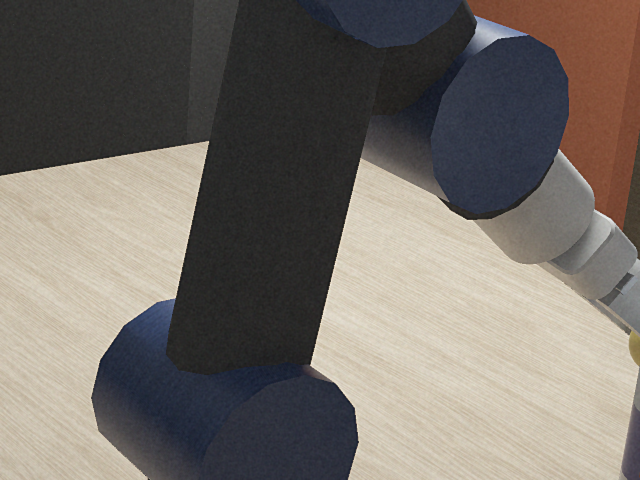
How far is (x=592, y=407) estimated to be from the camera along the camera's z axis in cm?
119.0

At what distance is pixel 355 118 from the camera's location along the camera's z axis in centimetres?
75.5

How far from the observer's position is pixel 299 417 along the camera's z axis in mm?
781

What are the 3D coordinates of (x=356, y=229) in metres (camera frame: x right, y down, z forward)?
(0.037, -0.011, 1.513)

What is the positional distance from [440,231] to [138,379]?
0.761 meters

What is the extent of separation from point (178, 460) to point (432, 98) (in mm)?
235

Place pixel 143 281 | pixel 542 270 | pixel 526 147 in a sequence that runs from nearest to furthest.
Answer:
pixel 526 147 < pixel 143 281 < pixel 542 270

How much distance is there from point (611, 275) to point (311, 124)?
271mm

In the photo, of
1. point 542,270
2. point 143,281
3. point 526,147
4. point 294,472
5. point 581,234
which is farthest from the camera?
point 542,270

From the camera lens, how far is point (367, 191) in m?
1.623

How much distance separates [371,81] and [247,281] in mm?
120

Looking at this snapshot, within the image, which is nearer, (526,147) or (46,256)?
(526,147)

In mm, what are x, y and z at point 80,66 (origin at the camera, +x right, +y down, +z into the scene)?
(-365, -264, 2267)

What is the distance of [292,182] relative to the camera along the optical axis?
750mm

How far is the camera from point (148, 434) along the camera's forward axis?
79.1 centimetres

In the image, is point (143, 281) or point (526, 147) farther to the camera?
point (143, 281)

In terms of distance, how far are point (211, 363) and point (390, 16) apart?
0.203 metres

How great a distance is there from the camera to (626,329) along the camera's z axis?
1.056 meters

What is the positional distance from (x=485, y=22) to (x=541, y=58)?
1.49 inches

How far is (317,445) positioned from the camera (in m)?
0.796

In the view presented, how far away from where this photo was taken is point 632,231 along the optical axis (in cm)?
429.2

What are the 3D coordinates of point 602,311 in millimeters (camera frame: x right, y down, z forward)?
(197, 50, 1037)

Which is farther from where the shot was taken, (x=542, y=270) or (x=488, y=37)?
(x=542, y=270)
